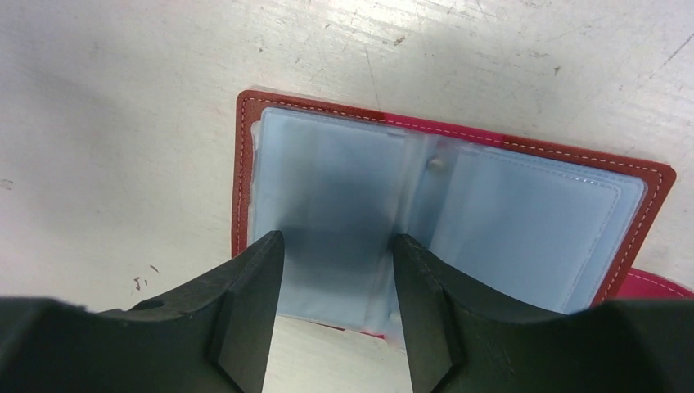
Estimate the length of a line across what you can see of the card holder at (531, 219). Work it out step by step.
True size ≈ 16.4 cm
Edge pixels: (234, 197), (627, 266)
Size in the image = √((627 − 234)² + (266 − 197)²) = 399 px
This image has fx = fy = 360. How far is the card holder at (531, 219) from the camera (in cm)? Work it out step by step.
Distance = focal length × true size ÷ size in the image = 360 × 16.4 ÷ 399 = 14.8 cm
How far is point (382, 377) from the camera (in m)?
0.183
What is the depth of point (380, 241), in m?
0.151
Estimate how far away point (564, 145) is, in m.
0.128
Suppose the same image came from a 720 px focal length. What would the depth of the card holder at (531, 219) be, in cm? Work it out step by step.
Distance = focal length × true size ÷ size in the image = 720 × 16.4 ÷ 399 = 29.6 cm
